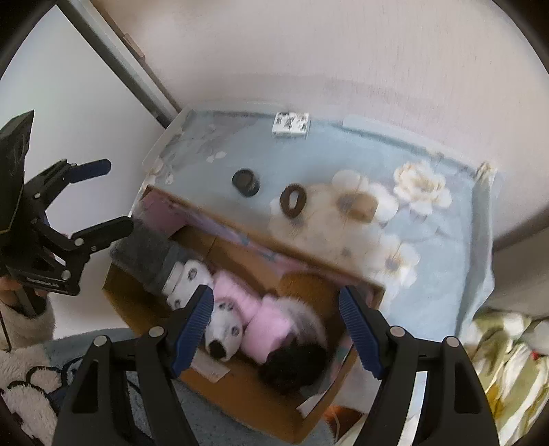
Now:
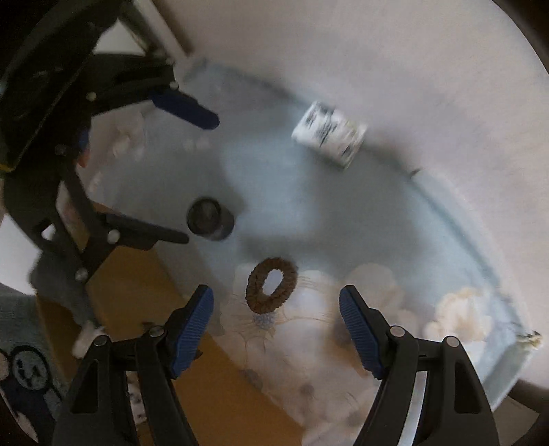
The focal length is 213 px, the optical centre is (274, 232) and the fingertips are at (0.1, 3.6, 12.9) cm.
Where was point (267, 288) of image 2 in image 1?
[292, 204]
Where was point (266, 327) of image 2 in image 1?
[301, 224]
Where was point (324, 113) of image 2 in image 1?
[284, 115]
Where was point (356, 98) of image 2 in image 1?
[297, 101]
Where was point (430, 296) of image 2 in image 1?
[386, 173]
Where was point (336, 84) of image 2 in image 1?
[285, 98]
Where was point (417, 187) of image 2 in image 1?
[348, 129]
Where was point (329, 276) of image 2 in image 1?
[322, 183]
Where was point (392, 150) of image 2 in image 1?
[327, 118]
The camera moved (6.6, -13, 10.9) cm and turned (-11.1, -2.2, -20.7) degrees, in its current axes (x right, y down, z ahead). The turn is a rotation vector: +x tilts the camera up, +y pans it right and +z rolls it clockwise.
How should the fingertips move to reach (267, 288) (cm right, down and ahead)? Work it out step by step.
Match in image 1: (292, 204)
Lens distortion: small
Corrected for the turn = (292, 204) rotated by (11.1, 2.2, 20.7) degrees = (318, 171)
Shift in y = 171 - 288 = -117 px
Pixels from centre = 171 - 232 = -61 px
Depth = (focal length * move down - pixels from centre * move ahead) / shift = (213 * (-13) - (-61) * 10.9) / (-117) = (-2769 - (-664.9)) / (-117) = -2104.1 / (-117) = 18.0 cm
Right of the camera = (x - centre x) * depth / focal length = (267 - 274) * 18.0 / 213 = -0.6 cm
Down from the camera = (y - centre y) * depth / focal length = (288 - 232) * 18.0 / 213 = 4.7 cm
From the fingertips = (right, down, depth) - fingertips = (-0.6, 4.7, 18.0) - (0.1, 3.6, 12.9) = (-0.7, 1.1, 5.1) cm
Between the fingers? no
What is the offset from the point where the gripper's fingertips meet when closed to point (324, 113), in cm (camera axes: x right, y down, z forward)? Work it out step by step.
Match in image 1: (284, 115)
Lens distortion: too large to triangulate
Depth ~ 17.7 cm
Right of the camera ~ 4.8 cm
Down from the camera ~ -11.4 cm
From the fingertips = (right, down, depth) - fingertips = (4.8, -11.4, 17.7) - (0.1, 3.6, 12.9) = (4.7, -15.0, 4.8) cm
Between the fingers? no
